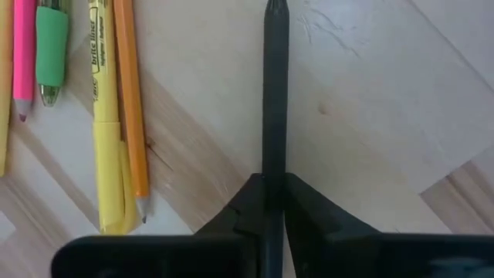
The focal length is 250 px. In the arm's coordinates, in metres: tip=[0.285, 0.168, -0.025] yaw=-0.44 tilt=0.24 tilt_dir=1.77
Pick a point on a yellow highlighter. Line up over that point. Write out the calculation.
Yellow highlighter: pixel (106, 131)
Where the gripper would land: (271, 182)
Gap right in the image ≈ -0.066 m
Gap up in the image ≈ 0.023 m
Image right, in the arm's axes = (cos(yaw), sin(yaw)) = (cos(-0.44), sin(-0.44)) = (0.905, -0.426)
Image up, in the arm's axes = (-sin(yaw), cos(yaw)) = (0.426, 0.905)
Move = gap right × image right + gap up × image up = -0.066 × (0.905, -0.426) + 0.023 × (0.426, 0.905) = (-0.050, 0.049) m
New position = tip + move = (0.285, 0.168) + (-0.050, 0.049) = (0.235, 0.217) m
Length of the move = √((-0.050)² + 0.049²) = 0.070 m
Already lined up (within 0.02 m)? 0.070 ≥ 0.02, so no
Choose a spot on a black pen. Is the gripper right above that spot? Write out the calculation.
Black pen: pixel (275, 92)
Where the gripper would land: (271, 182)
Gap right in the image ≈ 0.001 m
Gap up in the image ≈ 0.038 m
Image right, in the arm's axes = (cos(yaw), sin(yaw)) = (cos(-0.44), sin(-0.44)) = (0.905, -0.426)
Image up, in the arm's axes = (-sin(yaw), cos(yaw)) = (0.426, 0.905)
Move = gap right × image right + gap up × image up = 0.001 × (0.905, -0.426) + 0.038 × (0.426, 0.905) = (0.017, 0.034) m
New position = tip + move = (0.285, 0.168) + (0.017, 0.034) = (0.302, 0.202) m
Length of the move = √(0.017² + 0.034²) = 0.038 m
Lined up (within 0.02 m)? 0.038 ≥ 0.02, so no
